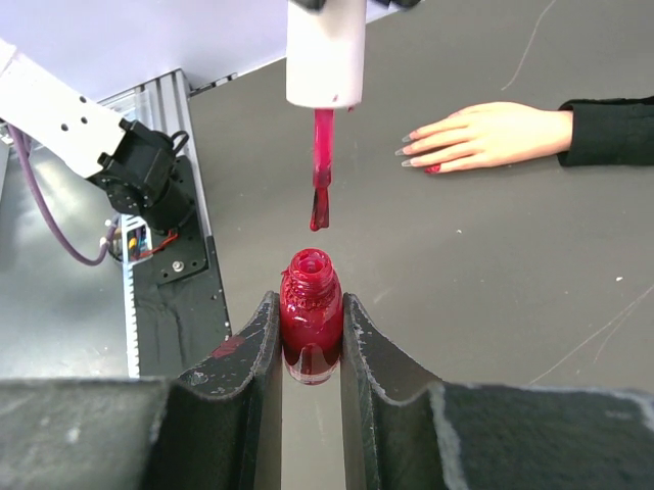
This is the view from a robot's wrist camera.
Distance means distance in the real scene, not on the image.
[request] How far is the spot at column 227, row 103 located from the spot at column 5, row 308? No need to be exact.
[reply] about 44 centimeters
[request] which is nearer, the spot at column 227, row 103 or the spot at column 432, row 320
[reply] the spot at column 432, row 320
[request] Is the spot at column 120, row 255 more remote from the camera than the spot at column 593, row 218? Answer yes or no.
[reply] yes
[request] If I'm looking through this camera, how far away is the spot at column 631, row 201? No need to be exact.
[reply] about 43 centimeters
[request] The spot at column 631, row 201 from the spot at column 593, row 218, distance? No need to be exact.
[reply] about 4 centimeters
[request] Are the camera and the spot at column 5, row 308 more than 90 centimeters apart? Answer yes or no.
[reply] no
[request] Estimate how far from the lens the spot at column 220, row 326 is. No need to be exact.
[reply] about 47 centimeters
